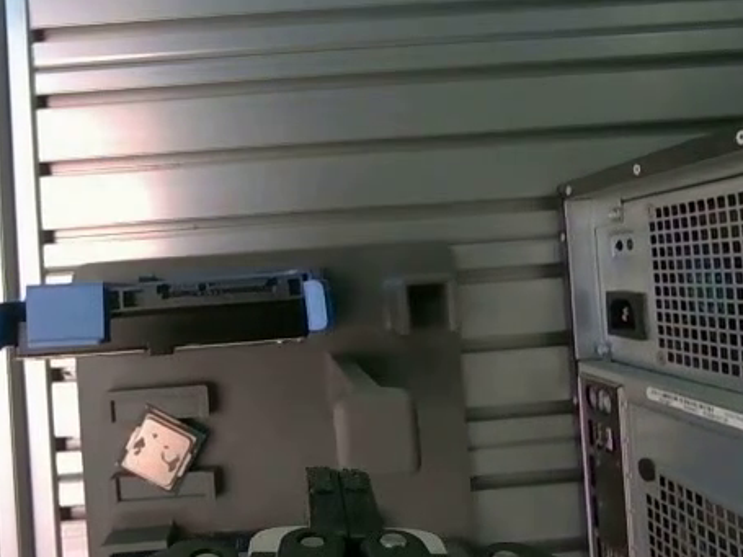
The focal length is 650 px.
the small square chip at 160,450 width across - 4 cm
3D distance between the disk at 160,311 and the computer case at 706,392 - 22 cm
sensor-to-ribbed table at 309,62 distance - 38 cm
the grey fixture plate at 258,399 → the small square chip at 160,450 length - 6 cm
